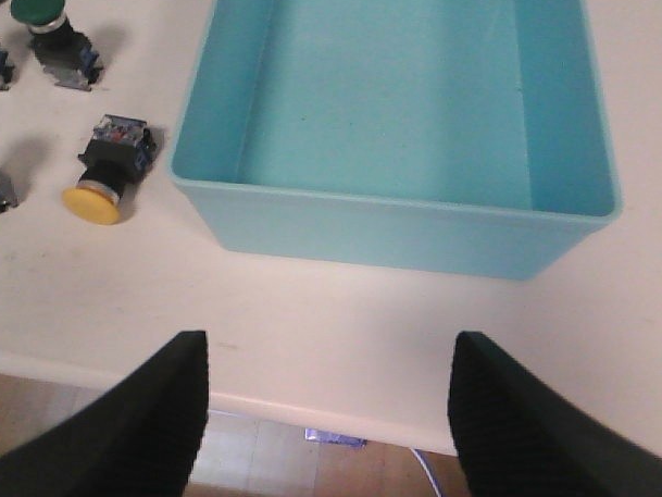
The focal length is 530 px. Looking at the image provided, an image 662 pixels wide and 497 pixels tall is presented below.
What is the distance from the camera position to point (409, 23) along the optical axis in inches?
18.45

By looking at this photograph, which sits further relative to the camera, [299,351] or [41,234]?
[41,234]

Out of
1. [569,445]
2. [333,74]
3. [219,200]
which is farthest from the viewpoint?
[333,74]

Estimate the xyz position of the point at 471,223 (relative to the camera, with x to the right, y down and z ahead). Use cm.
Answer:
(7.5, -1.3, 28.7)

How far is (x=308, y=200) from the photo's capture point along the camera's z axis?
0.283 metres

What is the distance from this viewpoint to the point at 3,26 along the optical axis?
1.536ft

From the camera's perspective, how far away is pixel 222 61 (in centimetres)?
35.5

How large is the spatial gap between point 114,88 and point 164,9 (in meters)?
0.098

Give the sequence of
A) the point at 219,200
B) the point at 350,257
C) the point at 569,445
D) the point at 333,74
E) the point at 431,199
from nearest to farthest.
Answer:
the point at 569,445 → the point at 219,200 → the point at 350,257 → the point at 431,199 → the point at 333,74

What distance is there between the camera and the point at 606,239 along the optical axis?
1.260 feet

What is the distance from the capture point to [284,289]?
365 mm

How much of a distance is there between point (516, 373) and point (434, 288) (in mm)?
274

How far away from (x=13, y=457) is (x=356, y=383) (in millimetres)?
284

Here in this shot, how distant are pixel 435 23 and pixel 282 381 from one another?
332 millimetres

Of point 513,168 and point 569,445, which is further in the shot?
point 513,168

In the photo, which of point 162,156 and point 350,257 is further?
point 162,156

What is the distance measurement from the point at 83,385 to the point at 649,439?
1.148ft

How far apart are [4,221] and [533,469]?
1.322 feet

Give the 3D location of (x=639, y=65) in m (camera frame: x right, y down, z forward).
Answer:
(0.261, -0.154, 0.455)

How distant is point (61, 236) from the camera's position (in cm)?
37.8

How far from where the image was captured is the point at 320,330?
354 mm

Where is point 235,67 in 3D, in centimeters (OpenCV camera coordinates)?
(-6.9, -12.9, 38.3)

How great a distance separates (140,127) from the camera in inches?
15.30
